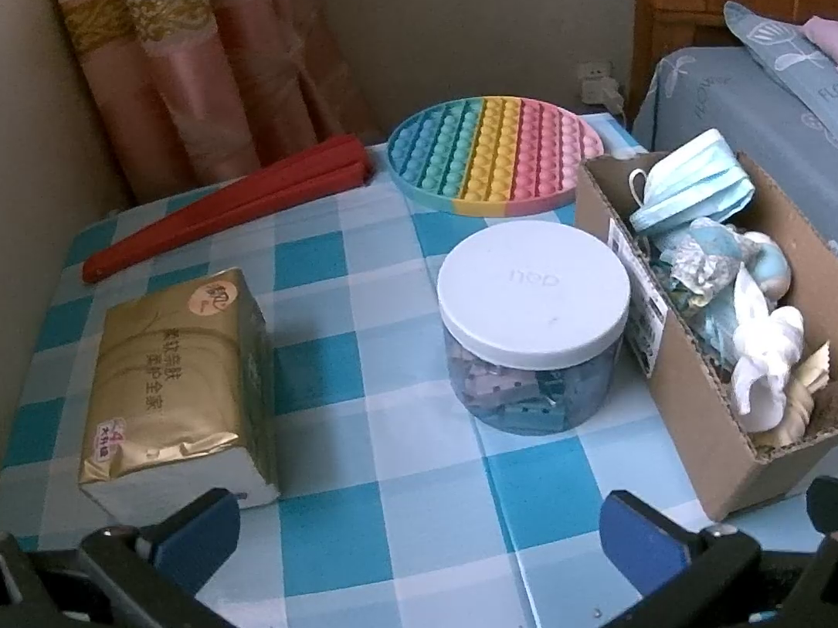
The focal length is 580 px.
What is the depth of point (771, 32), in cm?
82.0
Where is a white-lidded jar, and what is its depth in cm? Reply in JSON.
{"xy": [531, 295], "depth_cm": 28.3}
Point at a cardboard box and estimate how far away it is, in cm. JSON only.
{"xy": [733, 476], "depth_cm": 23.1}
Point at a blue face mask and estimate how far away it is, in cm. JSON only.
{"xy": [698, 180], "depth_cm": 31.9}
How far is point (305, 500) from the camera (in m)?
0.30
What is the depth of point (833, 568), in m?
0.07
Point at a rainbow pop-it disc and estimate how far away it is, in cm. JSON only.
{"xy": [493, 155], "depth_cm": 48.4}
